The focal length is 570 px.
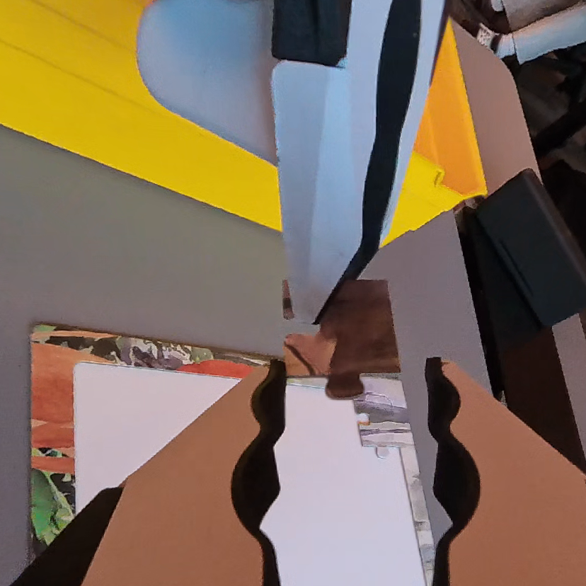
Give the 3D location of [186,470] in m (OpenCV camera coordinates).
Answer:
(-0.018, 0.031, 0.095)

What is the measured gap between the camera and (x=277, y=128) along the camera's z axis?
132 mm

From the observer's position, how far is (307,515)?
0.282 metres

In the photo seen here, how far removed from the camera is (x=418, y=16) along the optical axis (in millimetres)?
156

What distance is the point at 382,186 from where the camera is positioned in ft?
0.544

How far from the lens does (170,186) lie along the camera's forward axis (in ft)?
1.108

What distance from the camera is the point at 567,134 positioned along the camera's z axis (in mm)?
2345

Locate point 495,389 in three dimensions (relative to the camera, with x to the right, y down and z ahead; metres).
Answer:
(0.166, 0.080, 0.440)

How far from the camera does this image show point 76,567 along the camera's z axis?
0.077 metres

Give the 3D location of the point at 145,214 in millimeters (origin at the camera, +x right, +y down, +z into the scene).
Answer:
(-73, -35, 325)

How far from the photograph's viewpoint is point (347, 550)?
28.2 centimetres

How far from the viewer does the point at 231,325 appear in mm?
319
